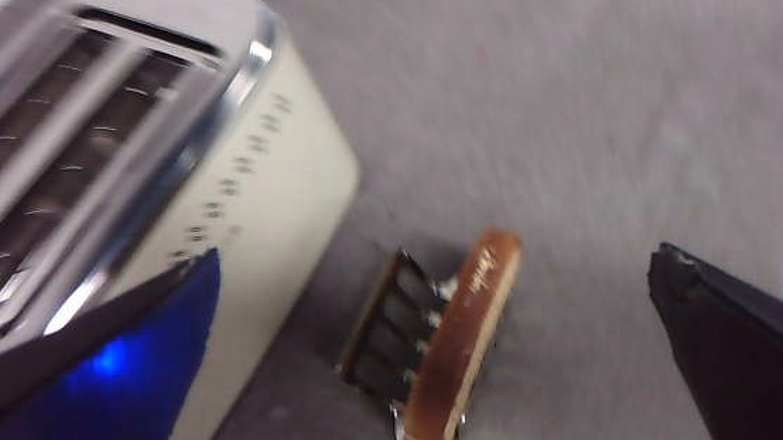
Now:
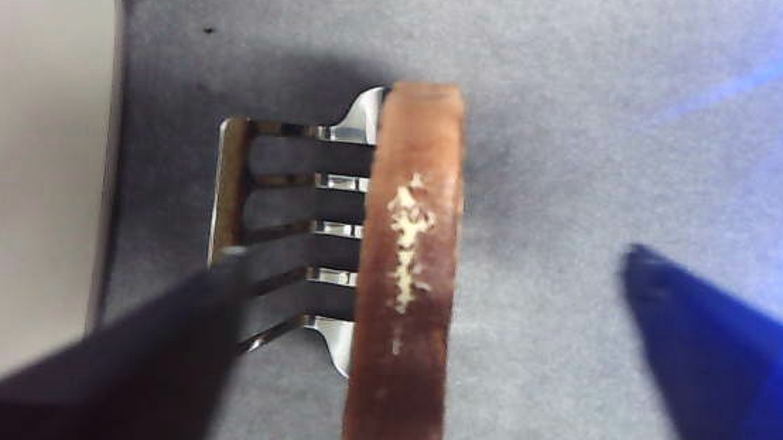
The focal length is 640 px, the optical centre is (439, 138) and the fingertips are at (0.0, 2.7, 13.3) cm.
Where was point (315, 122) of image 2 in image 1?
[434, 274]
